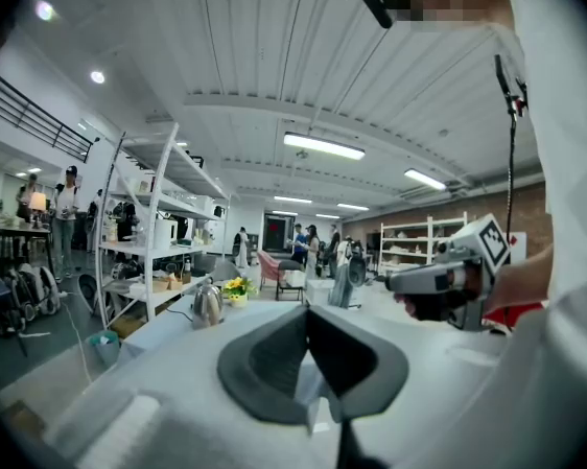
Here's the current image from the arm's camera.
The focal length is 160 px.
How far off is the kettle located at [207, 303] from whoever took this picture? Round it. 0.6 m.
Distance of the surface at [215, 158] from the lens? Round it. 2.9 m.
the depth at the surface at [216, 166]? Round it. 3.1 m.
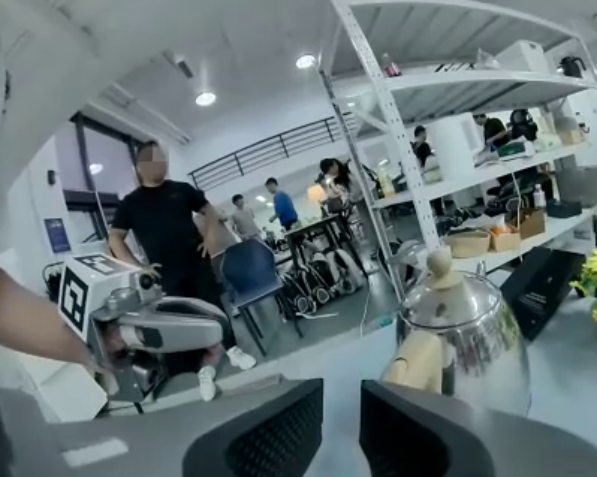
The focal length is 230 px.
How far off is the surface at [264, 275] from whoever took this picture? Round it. 1.9 m.
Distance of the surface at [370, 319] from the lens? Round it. 1.4 m.
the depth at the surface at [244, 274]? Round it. 1.9 m.
